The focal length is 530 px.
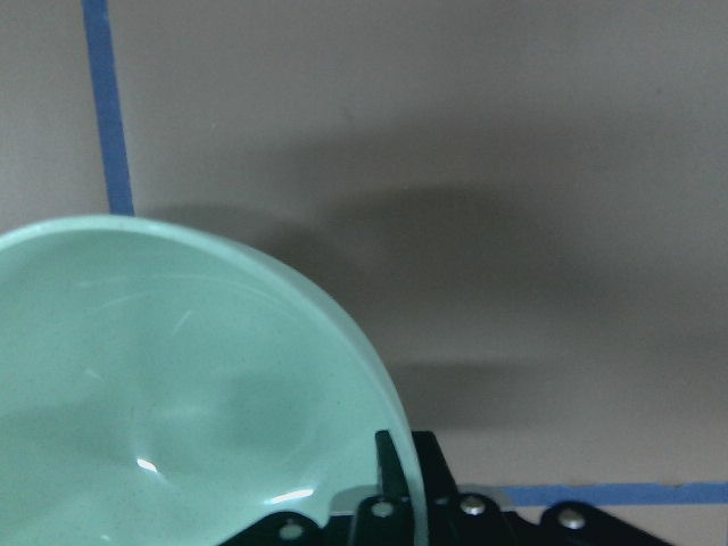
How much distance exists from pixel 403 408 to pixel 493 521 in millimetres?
98

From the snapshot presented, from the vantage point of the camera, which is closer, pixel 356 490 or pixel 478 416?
pixel 356 490

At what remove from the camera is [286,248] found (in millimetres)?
200

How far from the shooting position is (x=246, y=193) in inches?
7.76

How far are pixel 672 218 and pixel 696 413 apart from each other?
75 millimetres

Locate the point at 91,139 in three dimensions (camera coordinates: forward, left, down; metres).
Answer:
(0.198, 0.103, -0.051)

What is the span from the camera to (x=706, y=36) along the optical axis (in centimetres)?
17.5

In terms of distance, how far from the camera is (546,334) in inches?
7.79

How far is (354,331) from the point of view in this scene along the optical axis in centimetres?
19.5

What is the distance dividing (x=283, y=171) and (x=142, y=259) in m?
0.06

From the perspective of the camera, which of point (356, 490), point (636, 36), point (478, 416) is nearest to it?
point (356, 490)

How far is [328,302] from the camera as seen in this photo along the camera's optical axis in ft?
0.65

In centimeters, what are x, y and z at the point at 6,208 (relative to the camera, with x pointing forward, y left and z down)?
(20.5, 14.1, -2.6)

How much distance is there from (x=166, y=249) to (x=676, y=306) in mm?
185

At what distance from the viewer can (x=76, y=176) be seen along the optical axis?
20.1 cm

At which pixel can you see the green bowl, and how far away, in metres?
[172, 388], 0.203 metres

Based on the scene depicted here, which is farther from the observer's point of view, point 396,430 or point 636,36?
point 636,36

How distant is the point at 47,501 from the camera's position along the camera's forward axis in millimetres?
188
